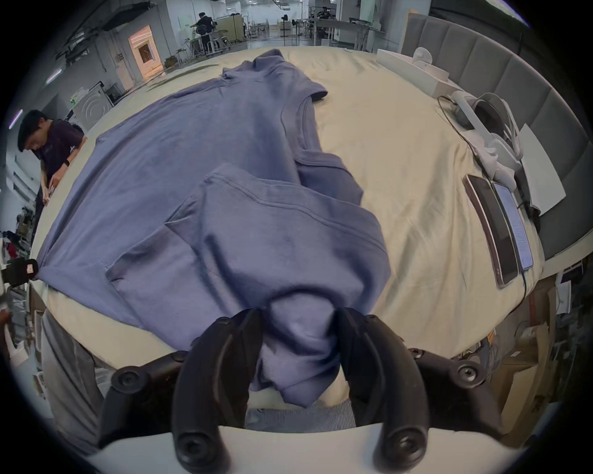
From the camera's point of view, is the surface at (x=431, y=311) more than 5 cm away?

Yes.

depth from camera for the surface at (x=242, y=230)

Approximately 13.2 cm.

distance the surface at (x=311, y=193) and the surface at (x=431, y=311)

Approximately 14.3 cm.

